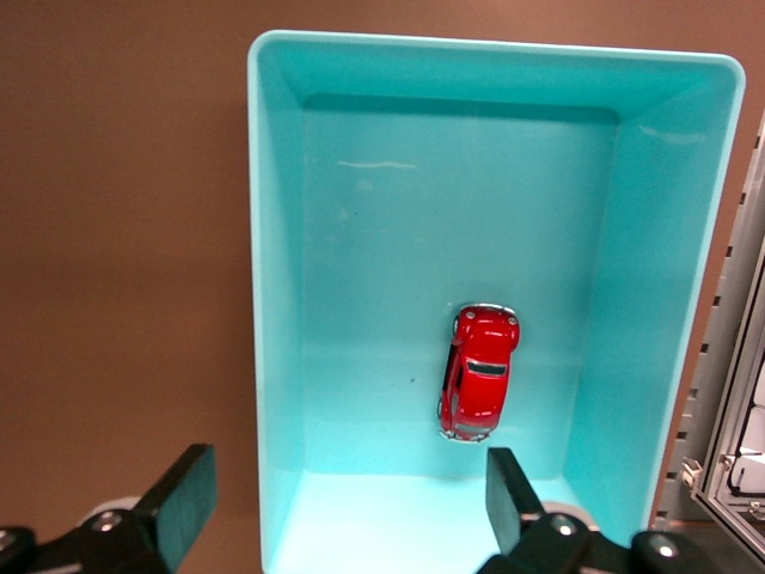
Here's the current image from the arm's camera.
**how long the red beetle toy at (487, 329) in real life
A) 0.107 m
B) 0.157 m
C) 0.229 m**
A)

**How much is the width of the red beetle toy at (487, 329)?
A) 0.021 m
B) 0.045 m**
B)

